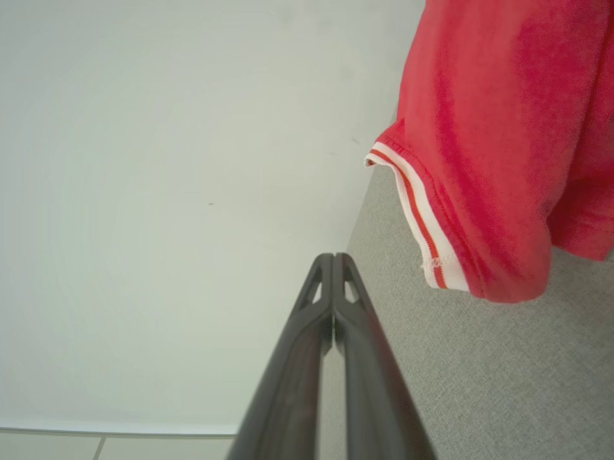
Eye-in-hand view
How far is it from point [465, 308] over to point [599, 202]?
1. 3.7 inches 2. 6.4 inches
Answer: 1.
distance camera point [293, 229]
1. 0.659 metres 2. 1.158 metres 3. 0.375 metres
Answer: 1.
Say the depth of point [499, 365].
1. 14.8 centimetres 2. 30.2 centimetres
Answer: 1.
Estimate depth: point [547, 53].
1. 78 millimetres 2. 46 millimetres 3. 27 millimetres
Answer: 1.
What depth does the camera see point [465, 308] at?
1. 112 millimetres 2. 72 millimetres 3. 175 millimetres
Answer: 3.
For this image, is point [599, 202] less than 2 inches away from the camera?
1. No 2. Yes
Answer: 1.
